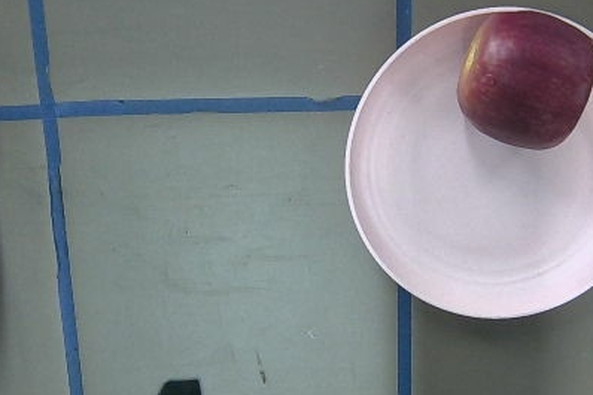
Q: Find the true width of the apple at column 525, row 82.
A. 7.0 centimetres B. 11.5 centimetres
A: A. 7.0 centimetres
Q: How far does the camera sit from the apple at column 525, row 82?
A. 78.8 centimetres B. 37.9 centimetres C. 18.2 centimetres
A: B. 37.9 centimetres
